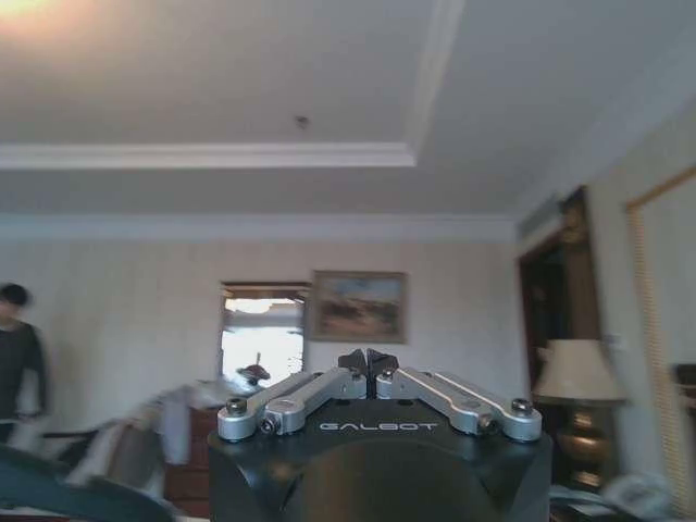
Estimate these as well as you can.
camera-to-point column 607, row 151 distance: 2.4 metres
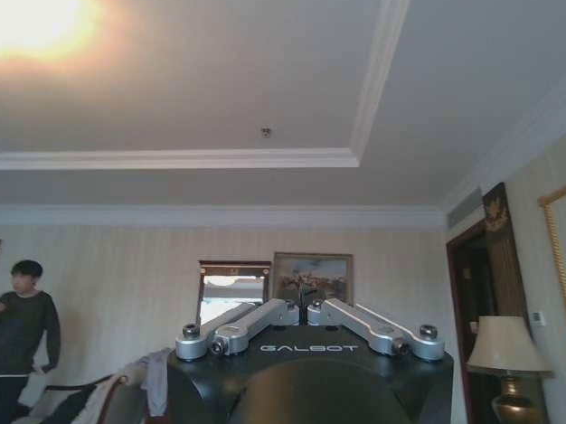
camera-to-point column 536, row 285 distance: 2.2 metres
